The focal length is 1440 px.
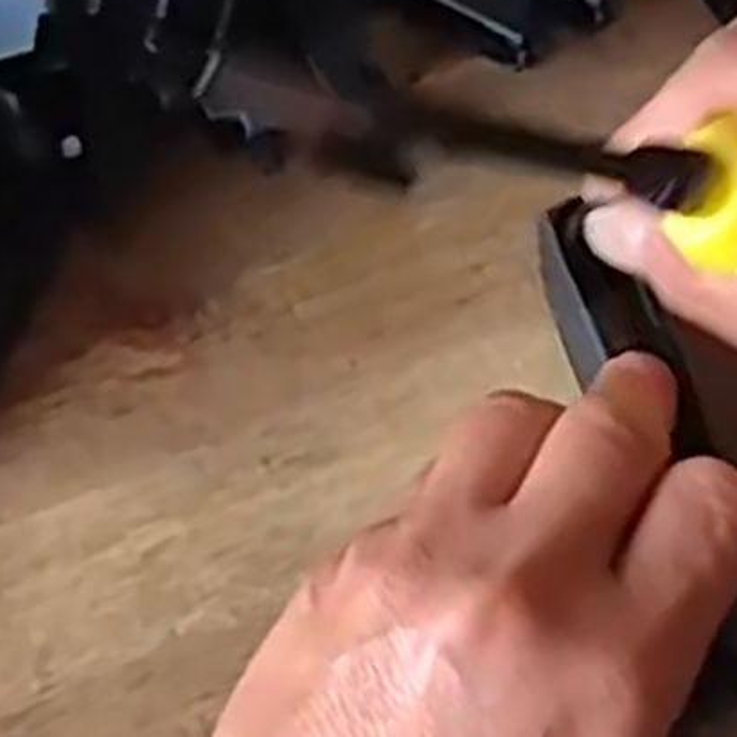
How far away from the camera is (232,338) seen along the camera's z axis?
31.0 centimetres

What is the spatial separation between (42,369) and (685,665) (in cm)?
15.0

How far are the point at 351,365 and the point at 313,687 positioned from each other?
0.098 meters

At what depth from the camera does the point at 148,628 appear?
0.923ft

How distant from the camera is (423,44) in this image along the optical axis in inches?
13.43

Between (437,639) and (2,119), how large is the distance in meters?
0.151

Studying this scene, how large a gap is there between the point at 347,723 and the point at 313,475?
8.5cm

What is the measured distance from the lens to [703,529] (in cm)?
22.8

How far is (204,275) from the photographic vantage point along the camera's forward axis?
316mm

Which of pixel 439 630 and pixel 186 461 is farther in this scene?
pixel 186 461

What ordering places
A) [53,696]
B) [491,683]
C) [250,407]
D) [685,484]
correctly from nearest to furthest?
[491,683], [685,484], [53,696], [250,407]

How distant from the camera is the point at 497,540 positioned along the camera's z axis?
223 mm

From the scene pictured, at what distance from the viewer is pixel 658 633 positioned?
8.53 inches

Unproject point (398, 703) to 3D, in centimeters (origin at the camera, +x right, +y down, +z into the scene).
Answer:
(0.4, 4.9, 21.5)

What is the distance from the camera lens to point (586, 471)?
0.232 metres

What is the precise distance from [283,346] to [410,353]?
0.028m

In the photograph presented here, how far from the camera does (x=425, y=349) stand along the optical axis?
12.24 inches

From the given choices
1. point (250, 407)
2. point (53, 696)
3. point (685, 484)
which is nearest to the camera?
point (685, 484)

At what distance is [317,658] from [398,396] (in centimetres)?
9.0

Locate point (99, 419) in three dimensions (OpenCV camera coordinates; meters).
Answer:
(-0.056, 0.011, 0.300)

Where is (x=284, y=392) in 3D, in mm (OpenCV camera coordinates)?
(-18, 5, 306)

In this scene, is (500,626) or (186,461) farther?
(186,461)
